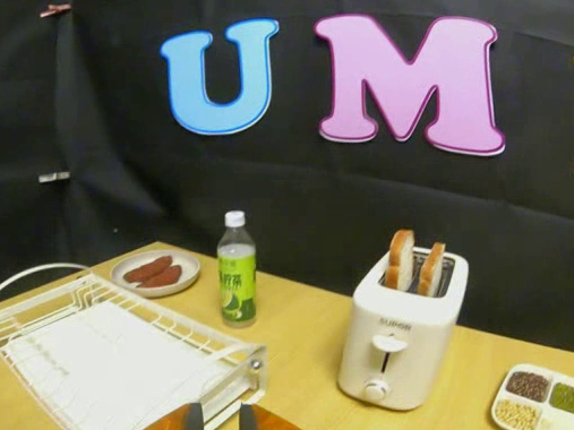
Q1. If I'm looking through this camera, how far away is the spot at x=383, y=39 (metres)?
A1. Close to 0.59 metres.

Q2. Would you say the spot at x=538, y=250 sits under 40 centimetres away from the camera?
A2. nope

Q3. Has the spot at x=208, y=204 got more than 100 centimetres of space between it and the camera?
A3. nope

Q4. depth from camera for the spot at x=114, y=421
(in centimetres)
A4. I'd estimate 33 centimetres.

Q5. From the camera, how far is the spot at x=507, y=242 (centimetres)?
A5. Maybe 59 centimetres.

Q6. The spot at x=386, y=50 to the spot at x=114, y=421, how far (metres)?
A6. It's about 0.77 metres.

